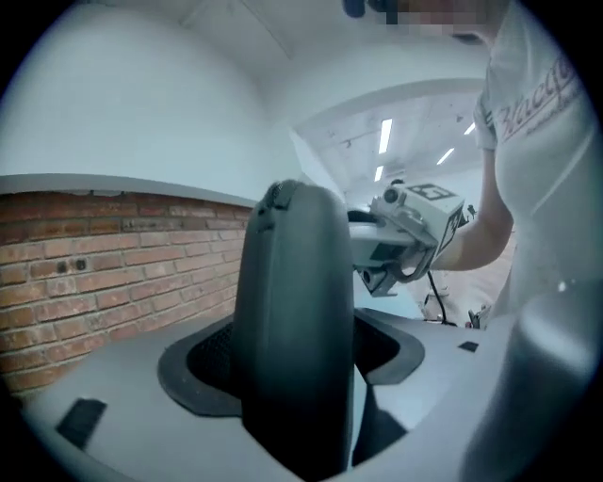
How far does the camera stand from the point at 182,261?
0.479m

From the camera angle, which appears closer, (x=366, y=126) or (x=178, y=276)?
(x=178, y=276)

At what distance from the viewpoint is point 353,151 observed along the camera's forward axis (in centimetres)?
252.3

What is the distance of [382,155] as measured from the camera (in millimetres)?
2740

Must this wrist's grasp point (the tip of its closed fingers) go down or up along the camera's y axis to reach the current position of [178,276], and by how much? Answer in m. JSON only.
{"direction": "down", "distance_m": 0.087}

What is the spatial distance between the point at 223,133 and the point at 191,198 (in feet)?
1.354

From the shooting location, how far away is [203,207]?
61.3 cm

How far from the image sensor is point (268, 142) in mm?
1021

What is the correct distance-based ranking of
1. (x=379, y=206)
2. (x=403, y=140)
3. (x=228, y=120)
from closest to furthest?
(x=379, y=206) → (x=228, y=120) → (x=403, y=140)

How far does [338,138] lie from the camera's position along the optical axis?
2129mm

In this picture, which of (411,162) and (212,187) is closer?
(212,187)

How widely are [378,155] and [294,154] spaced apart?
289.3 cm

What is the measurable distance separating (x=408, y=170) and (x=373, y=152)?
5.543 ft

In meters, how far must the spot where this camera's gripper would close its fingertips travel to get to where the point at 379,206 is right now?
0.140

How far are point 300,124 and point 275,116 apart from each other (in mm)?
270

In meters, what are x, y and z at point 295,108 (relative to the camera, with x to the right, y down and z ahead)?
(-0.039, -1.140, 0.963)

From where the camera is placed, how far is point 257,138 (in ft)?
2.959

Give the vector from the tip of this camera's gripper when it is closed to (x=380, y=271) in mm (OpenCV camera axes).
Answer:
(93, -14, 53)

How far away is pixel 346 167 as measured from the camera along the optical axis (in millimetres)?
3092

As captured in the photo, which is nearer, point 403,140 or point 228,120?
point 228,120

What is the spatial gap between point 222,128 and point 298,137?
74.5 centimetres

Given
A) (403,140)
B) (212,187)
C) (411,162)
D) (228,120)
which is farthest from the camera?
(411,162)

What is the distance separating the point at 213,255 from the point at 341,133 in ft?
8.475

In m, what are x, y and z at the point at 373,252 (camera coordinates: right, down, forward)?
(0.067, 0.011, 0.122)

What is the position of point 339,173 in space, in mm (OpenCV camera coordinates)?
(1005, -1706, 3338)

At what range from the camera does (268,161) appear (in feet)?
3.167

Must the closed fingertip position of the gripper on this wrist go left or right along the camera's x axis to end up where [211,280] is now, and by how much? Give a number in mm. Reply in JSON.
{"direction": "left", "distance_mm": 411}
